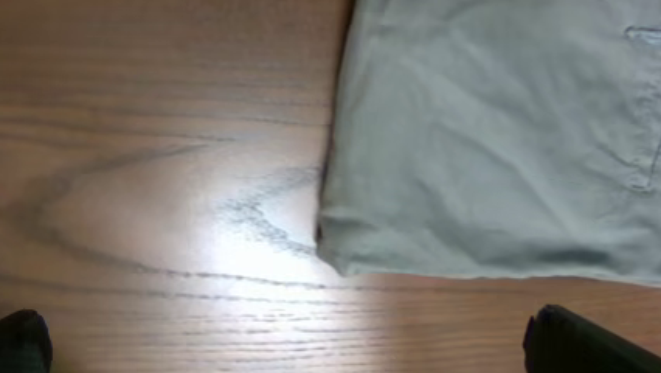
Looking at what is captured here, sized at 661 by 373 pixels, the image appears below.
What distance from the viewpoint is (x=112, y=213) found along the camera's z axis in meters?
0.246

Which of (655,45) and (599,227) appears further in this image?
(599,227)

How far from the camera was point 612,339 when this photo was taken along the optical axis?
81 mm

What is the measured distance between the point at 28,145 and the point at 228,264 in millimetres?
115

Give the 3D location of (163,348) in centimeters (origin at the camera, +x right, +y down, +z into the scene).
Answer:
(-9.3, 9.0, 27.9)

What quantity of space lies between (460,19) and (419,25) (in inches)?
0.76

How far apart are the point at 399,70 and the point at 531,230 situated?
0.378 feet

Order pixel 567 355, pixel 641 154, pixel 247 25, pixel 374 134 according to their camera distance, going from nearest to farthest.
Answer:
1. pixel 567 355
2. pixel 247 25
3. pixel 374 134
4. pixel 641 154

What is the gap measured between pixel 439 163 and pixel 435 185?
0.039 ft

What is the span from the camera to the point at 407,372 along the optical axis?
0.307 m

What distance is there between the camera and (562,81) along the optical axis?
0.254 metres

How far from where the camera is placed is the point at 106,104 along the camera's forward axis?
0.744 feet

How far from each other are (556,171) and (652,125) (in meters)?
0.054

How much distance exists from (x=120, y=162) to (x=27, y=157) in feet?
0.146

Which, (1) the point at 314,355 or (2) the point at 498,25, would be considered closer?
(2) the point at 498,25

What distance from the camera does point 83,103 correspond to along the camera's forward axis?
0.738ft

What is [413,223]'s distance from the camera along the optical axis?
269 millimetres

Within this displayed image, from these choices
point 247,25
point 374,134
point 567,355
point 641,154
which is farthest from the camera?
point 641,154

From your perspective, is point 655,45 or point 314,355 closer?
point 655,45

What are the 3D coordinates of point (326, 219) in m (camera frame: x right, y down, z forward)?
(-0.003, 0.017, 0.258)

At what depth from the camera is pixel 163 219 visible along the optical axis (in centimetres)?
25.1

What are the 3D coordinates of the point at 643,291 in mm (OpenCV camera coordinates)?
(180, 60, 309)

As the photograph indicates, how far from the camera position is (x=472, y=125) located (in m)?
0.256
